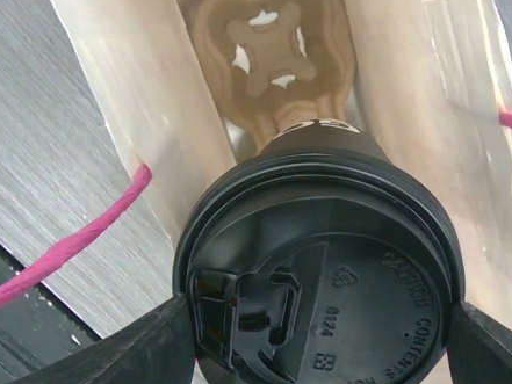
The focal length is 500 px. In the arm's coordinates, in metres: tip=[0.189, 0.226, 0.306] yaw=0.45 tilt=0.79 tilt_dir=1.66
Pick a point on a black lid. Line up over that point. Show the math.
Black lid: at (318, 260)
Spot straight below the gripper: (321, 304)
Gap right in the picture ~ -0.005 m
Gap up in the picture ~ 0.016 m
Picture right, in the arm's axes = (cos(yaw), sin(yaw)) = (cos(0.45), sin(0.45)) = (0.900, 0.435)
Picture up, in the arm's axes = (-sin(yaw), cos(yaw)) = (-0.435, 0.900)
Move = gap right * picture right + gap up * picture up = -0.005 * (0.900, 0.435) + 0.016 * (-0.435, 0.900) = (-0.011, 0.012) m
Goal = tip + move = (0.189, 0.226) + (-0.011, 0.012) = (0.178, 0.238) m
Length of the move = sqrt((-0.011)**2 + 0.012**2) = 0.016 m
Lined up before moving (within 0.02 m)? 0.016 < 0.02, so yes
